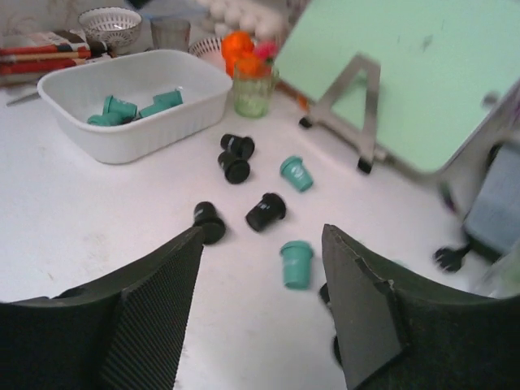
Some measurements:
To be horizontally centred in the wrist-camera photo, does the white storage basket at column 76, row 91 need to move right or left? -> right
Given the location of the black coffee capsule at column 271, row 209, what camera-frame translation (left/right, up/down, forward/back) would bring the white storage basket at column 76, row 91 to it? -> 27.6 cm right / 16.5 cm down / 8.9 cm back
